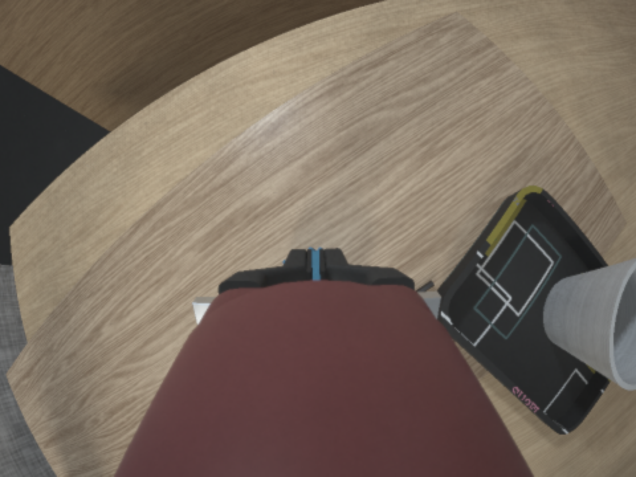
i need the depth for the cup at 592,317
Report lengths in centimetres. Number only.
10.6

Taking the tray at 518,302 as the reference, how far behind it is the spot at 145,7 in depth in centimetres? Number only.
17.2

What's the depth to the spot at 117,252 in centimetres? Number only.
21.3

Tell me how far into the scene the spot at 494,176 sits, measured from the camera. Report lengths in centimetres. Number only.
18.3

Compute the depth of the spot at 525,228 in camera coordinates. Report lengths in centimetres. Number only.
17.3

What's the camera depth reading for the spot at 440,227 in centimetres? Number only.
18.4

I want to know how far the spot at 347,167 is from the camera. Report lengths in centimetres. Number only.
19.6

